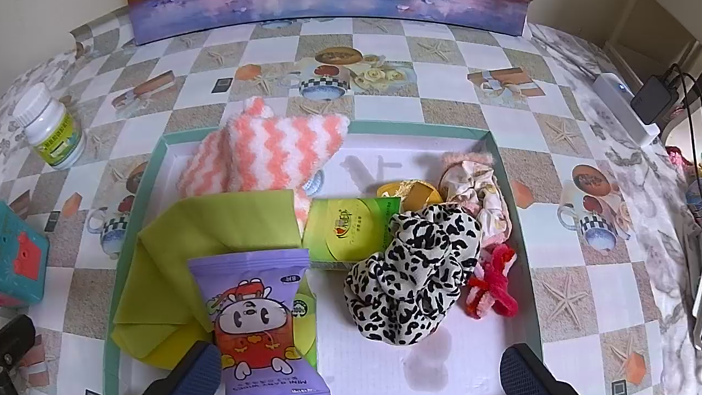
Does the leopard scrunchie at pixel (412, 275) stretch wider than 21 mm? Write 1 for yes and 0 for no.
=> 1
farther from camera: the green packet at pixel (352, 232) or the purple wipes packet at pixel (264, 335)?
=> green packet
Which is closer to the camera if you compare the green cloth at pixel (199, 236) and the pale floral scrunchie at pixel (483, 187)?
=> green cloth
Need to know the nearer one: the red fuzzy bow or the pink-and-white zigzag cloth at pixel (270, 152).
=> pink-and-white zigzag cloth
